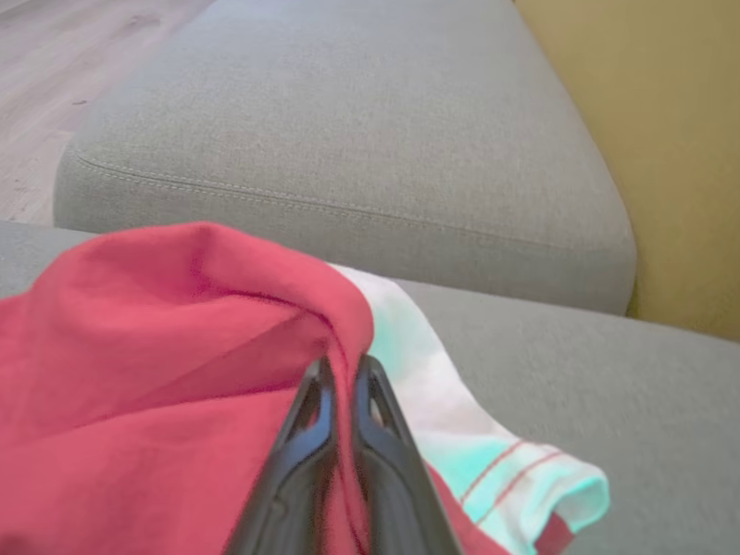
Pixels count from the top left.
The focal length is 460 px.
The photo places the spot at pixel (497, 202) at a depth of 0.420m.
The depth of the spot at pixel (246, 154) is 0.403m.
The estimated distance from the spot at pixel (84, 93) to the spot at pixel (563, 196) is 1.223m.
Measured point to point, the spot at pixel (246, 154) and the spot at pixel (573, 192) are 0.302m apart.
The spot at pixel (573, 192) lies at roughly 0.452m from the camera.
The spot at pixel (563, 196) and the spot at pixel (84, 93) differ in depth, and the closer of them is the spot at pixel (563, 196).
The spot at pixel (179, 127) has a depth from the camera of 0.410m.
The depth of the spot at pixel (214, 200) is 0.391m.
